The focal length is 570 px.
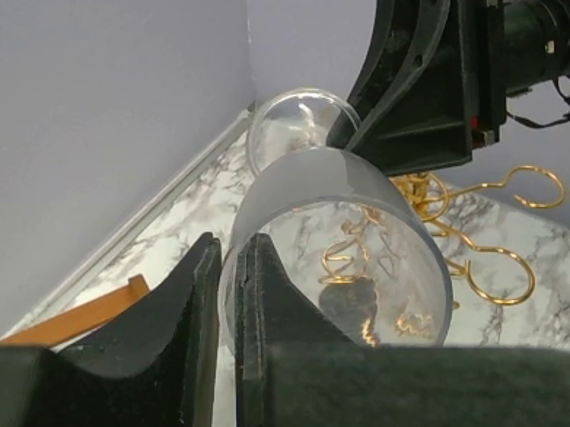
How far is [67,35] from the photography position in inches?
25.96

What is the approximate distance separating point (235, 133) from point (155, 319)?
3.144 ft

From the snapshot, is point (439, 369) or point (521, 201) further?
point (521, 201)

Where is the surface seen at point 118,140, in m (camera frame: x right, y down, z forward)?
(-0.240, -0.105, 0.810)

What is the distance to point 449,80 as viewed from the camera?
0.310m

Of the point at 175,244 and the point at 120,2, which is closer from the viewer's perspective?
the point at 120,2

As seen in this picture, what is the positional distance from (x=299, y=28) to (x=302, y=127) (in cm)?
66.0

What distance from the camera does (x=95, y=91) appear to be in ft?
2.412

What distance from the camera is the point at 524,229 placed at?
0.859 meters

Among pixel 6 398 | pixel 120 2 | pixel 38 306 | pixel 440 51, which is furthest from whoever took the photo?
pixel 38 306

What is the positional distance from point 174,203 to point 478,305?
47.5 cm

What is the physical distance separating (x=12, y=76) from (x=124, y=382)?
66.7cm

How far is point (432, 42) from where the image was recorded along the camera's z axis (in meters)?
0.296

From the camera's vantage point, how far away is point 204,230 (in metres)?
0.871

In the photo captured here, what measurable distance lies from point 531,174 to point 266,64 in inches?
19.04

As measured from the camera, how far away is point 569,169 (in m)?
0.846

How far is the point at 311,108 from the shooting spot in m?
0.329

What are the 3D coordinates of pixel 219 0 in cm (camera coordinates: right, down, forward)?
(-10.4, -33.8, 88.3)

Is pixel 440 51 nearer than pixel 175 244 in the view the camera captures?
Yes

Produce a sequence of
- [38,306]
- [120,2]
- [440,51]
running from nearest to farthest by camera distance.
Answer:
1. [440,51]
2. [120,2]
3. [38,306]

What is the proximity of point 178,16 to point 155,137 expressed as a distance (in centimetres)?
18.8

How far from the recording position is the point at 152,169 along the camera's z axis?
0.906 m

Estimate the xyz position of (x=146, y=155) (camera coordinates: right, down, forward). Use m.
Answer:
(-0.217, -0.091, 0.881)
